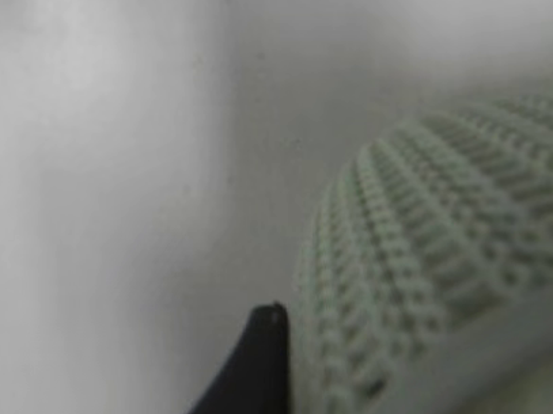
The distance between the camera and point (x=82, y=329) comes out to 8 in.
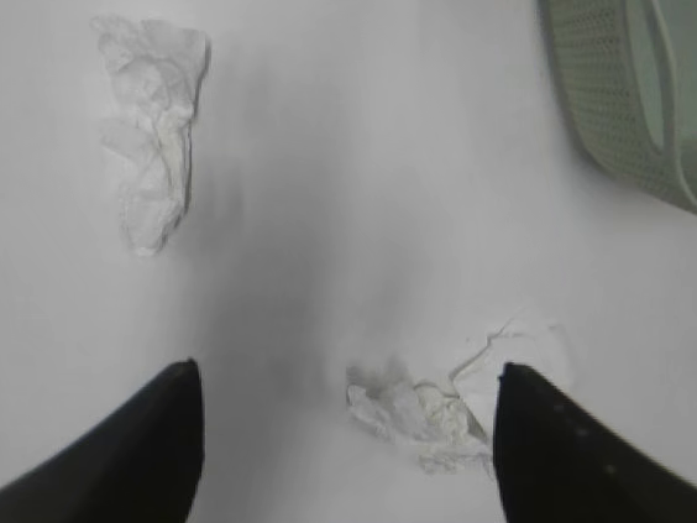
The distance between the camera and point (x=76, y=127) comes out to 11 in.
